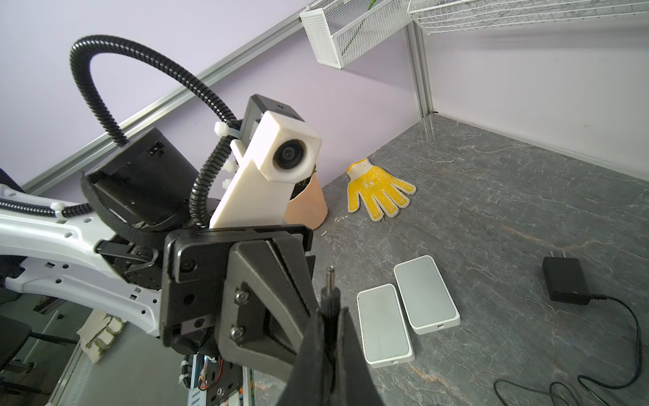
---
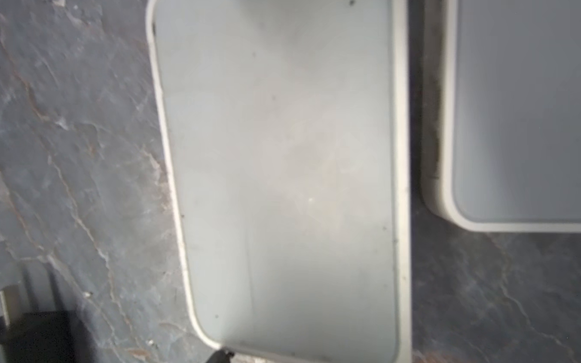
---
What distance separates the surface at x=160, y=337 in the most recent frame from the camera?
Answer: Maybe 4.8 in.
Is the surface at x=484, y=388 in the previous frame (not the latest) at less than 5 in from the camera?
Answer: no
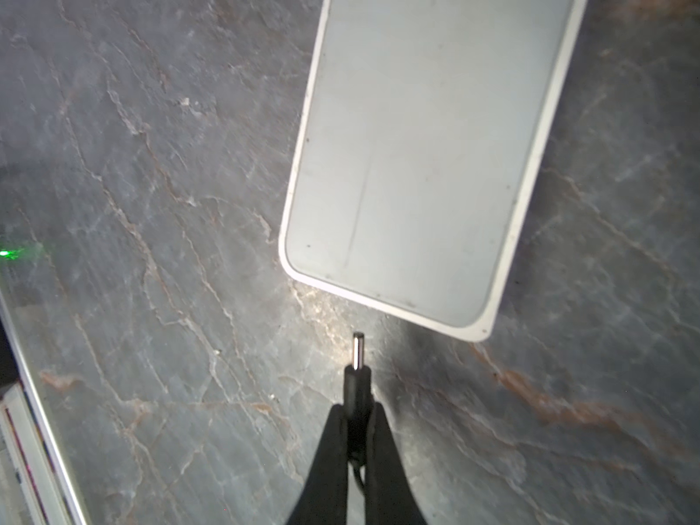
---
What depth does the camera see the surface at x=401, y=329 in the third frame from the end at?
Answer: 13.4 in or so.
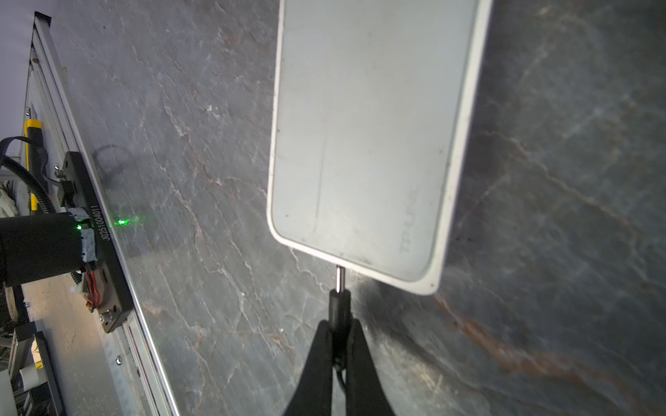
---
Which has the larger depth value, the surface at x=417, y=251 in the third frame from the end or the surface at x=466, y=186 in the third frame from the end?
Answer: Looks like the surface at x=417, y=251 in the third frame from the end.
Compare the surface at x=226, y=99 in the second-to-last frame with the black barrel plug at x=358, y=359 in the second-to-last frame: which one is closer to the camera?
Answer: That would be the black barrel plug at x=358, y=359 in the second-to-last frame.
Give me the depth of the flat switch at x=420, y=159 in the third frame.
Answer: About 3.3 in.
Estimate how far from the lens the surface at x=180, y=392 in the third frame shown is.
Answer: Close to 6.0 in.
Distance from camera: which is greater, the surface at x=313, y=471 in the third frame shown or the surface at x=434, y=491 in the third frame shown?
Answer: I'd go with the surface at x=434, y=491 in the third frame shown.
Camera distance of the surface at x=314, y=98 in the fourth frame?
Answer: Roughly 3.4 in from the viewpoint.
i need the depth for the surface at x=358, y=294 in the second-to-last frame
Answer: That's 3.7 in.
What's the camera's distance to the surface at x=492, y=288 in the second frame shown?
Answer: About 3.9 in.
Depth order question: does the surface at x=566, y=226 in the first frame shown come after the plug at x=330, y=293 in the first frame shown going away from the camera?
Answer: yes
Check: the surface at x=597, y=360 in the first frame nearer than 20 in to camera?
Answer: yes
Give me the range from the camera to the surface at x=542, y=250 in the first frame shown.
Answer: I'd say 13.7 in.
